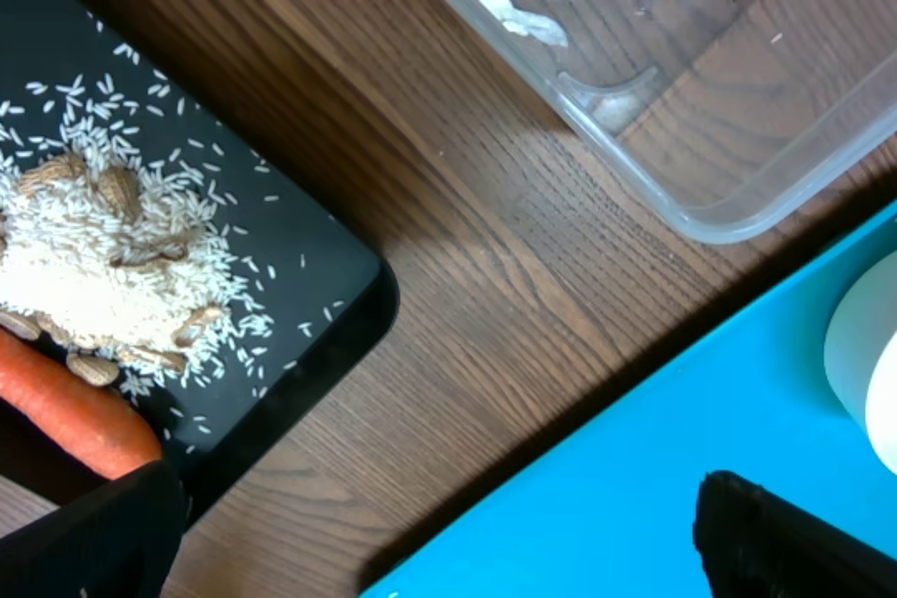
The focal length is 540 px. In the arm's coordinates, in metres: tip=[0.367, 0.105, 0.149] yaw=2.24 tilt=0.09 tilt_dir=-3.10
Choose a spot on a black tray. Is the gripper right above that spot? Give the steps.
Black tray: pixel (47, 44)
Where the gripper would land: (423, 242)
Error right in the picture ≈ -0.140 m
Error up in the picture ≈ 0.079 m
Picture right, in the arm's axes = (cos(yaw), sin(yaw)) = (cos(2.24), sin(2.24)) = (-0.620, 0.784)
Picture up, in the arm's axes = (-sin(yaw), cos(yaw)) = (-0.784, -0.620)
Move = error right × picture right + error up × picture up = -0.140 × (-0.620, 0.784) + 0.079 × (-0.784, -0.620) = (0.025, -0.159) m
Goal = tip + move = (0.367, 0.105) + (0.025, -0.159) = (0.392, -0.054) m
Length of the move = √(0.025² + (-0.159)²) = 0.161 m
Lined up (within 0.02 m)? 0.161 ≥ 0.02, so no
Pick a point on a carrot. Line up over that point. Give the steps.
Carrot: pixel (80, 414)
Where the gripper would land: (423, 242)
Error right in the picture ≈ -0.154 m
Error up in the picture ≈ -0.072 m
Picture right, in the arm's axes = (cos(yaw), sin(yaw)) = (cos(2.24), sin(2.24)) = (-0.620, 0.784)
Picture up, in the arm's axes = (-sin(yaw), cos(yaw)) = (-0.784, -0.620)
Move = error right × picture right + error up × picture up = -0.154 × (-0.620, 0.784) + (-0.072) × (-0.784, -0.620) = (0.152, -0.076) m
Goal = tip + move = (0.367, 0.105) + (0.152, -0.076) = (0.519, 0.029) m
Length of the move = √(0.152² + (-0.076)²) = 0.170 m
Lined up before moving (within 0.02 m)? 0.170 ≥ 0.02, so no
